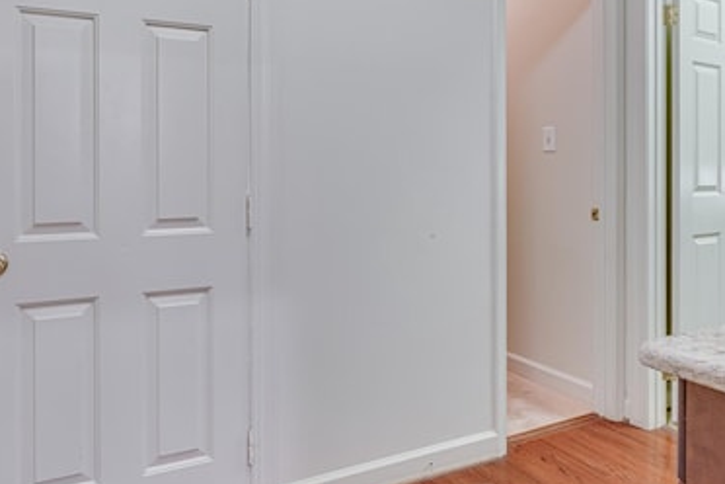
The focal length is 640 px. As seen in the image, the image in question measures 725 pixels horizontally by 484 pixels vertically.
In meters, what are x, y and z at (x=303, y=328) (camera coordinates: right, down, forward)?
(-0.19, 0.27, 2.07)

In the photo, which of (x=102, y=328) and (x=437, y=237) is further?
(x=437, y=237)

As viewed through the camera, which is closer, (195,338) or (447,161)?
(195,338)

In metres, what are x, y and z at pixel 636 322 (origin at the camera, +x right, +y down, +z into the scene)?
(1.14, 0.33, 2.70)

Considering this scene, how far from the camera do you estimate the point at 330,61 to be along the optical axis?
2.01 metres

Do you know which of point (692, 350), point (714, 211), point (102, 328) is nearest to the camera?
point (692, 350)

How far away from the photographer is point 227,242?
193cm

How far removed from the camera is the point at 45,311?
1734 millimetres

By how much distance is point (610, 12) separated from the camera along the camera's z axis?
2597 mm

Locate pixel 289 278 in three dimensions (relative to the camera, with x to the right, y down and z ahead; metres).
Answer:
(-0.23, 0.11, 2.03)

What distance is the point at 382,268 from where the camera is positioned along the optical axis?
220 centimetres

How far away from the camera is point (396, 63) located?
7.00ft

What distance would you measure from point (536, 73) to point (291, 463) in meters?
2.09

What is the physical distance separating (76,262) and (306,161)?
718mm

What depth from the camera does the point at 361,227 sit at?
7.02 feet

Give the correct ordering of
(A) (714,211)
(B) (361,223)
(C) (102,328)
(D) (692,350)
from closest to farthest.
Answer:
(D) (692,350), (C) (102,328), (B) (361,223), (A) (714,211)

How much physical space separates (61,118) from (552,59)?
86.0 inches

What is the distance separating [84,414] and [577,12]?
8.11 feet

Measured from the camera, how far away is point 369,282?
7.14 ft

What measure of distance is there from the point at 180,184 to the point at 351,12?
2.56 feet

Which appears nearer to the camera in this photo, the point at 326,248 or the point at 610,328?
the point at 326,248

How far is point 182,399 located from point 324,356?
45cm

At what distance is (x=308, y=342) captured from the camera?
2083 millimetres
